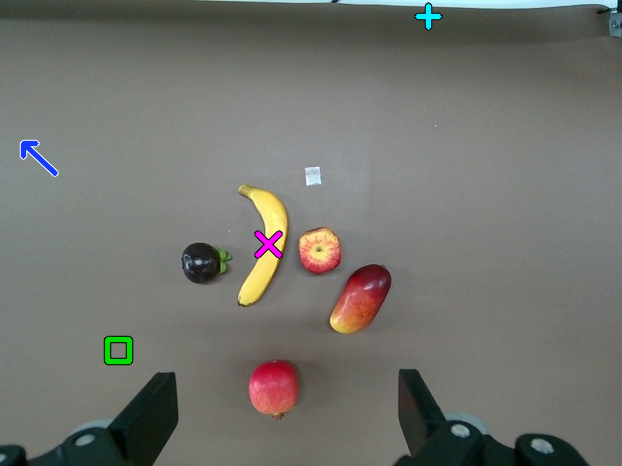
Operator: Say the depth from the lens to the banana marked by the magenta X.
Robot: 57.5cm
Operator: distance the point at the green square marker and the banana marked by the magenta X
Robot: 30.8cm
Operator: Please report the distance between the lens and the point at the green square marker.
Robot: 61.0cm
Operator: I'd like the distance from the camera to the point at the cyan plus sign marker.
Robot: 60.3cm
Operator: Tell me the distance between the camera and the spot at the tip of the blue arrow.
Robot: 60.2cm
